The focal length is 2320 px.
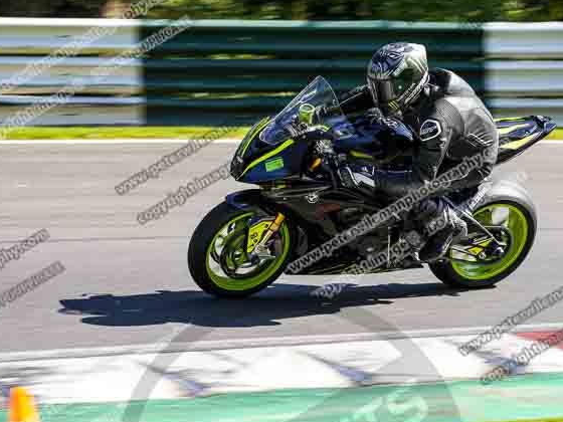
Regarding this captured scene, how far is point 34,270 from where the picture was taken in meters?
17.1

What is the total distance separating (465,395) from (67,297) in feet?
13.6

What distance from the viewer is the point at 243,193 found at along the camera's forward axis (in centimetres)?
1520

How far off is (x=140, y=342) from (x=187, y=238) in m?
4.91

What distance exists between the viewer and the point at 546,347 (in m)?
14.3

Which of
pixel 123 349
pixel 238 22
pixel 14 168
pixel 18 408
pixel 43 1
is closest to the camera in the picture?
pixel 18 408

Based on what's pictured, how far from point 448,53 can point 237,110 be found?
9.08 feet

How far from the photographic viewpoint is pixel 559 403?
1237cm

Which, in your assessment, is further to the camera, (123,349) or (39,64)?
(39,64)

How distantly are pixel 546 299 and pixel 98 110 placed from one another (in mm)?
11761

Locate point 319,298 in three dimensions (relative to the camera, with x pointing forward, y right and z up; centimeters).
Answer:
(1611, 26, -61)

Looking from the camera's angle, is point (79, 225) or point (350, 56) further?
point (350, 56)

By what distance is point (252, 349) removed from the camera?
14.0 meters

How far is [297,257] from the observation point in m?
15.4

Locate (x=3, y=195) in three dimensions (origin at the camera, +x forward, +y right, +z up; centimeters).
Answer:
(2123, -254, 14)

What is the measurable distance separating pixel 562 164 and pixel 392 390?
490 inches

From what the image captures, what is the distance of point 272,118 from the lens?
1520 cm

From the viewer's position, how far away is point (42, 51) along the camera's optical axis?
27.1 m

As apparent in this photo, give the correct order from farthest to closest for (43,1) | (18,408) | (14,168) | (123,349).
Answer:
1. (43,1)
2. (14,168)
3. (123,349)
4. (18,408)

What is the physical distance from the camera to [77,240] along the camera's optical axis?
18696mm

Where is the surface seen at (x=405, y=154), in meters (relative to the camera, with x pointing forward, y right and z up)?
(15.47, 0.83, 0.38)

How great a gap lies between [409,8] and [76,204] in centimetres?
1339

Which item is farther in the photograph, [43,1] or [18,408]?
[43,1]
